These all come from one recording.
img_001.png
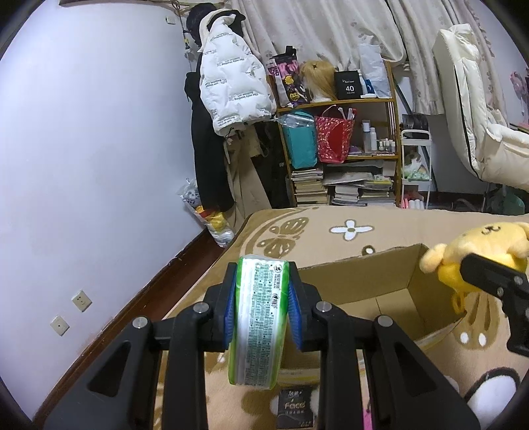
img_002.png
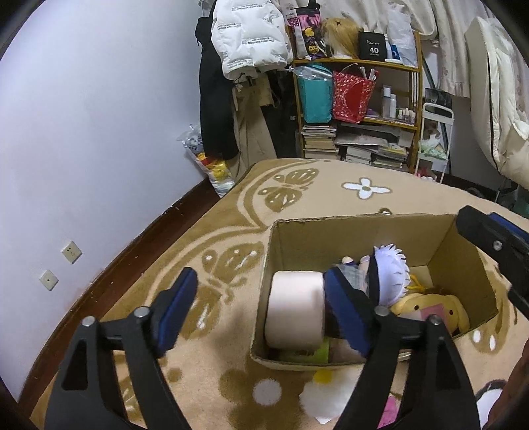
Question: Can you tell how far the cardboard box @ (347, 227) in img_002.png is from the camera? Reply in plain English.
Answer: The distance between the lens and the cardboard box @ (347, 227) in img_002.png is 210 mm.

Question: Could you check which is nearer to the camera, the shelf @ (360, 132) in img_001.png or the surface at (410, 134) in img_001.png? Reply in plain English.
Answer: Of the two, the shelf @ (360, 132) in img_001.png and the surface at (410, 134) in img_001.png, the one nearest the camera is the surface at (410, 134) in img_001.png.

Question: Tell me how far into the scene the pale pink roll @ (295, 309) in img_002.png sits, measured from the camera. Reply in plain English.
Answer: The pale pink roll @ (295, 309) in img_002.png appears at a camera distance of 165 mm.

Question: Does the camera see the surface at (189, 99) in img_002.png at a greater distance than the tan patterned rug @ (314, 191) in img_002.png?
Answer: yes

